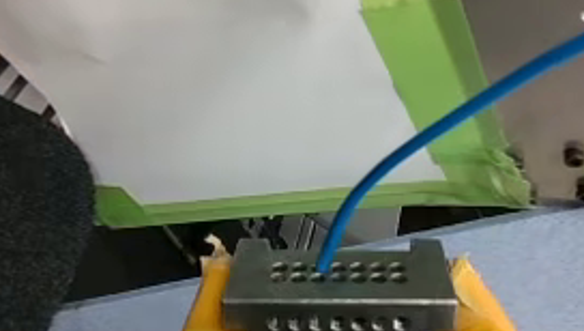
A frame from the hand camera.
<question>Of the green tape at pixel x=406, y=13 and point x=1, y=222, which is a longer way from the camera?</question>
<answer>point x=1, y=222</answer>
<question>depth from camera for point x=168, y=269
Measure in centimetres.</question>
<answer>84.7 cm</answer>
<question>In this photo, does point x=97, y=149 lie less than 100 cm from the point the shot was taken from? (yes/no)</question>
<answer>yes</answer>
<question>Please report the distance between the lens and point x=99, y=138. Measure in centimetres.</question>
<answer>45.6 cm</answer>
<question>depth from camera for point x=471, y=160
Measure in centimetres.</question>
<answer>35.2 cm</answer>
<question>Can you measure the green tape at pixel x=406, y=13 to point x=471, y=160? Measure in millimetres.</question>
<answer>104 mm</answer>
